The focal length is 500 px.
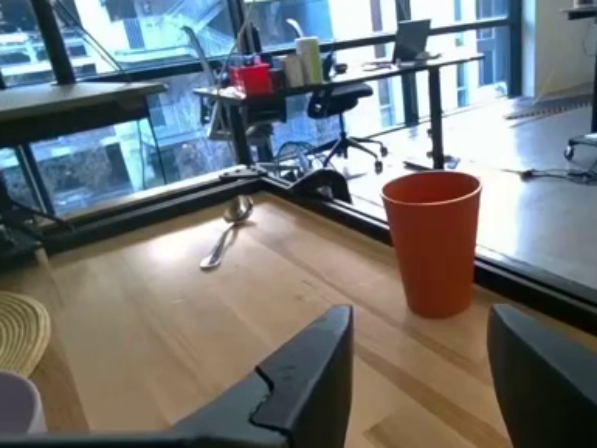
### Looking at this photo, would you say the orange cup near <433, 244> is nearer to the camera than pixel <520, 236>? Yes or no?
yes

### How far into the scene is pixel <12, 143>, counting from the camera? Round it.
100cm

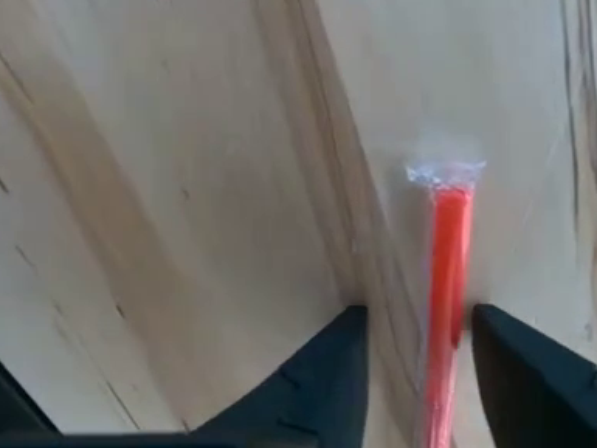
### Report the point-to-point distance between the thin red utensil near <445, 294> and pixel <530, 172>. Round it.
3cm

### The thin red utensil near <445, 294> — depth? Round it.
10cm

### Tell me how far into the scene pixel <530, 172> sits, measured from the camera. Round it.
9cm

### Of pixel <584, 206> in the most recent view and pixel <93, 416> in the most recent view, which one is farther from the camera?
pixel <93, 416> in the most recent view

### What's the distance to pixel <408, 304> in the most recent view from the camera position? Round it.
10cm

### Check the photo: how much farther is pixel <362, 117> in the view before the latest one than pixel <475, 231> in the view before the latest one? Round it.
397cm

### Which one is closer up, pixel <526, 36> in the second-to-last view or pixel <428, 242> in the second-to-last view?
pixel <428, 242> in the second-to-last view

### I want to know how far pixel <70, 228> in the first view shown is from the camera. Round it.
71cm

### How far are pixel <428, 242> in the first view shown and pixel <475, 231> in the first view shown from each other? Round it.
4cm

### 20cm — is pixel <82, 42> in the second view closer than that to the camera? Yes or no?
yes

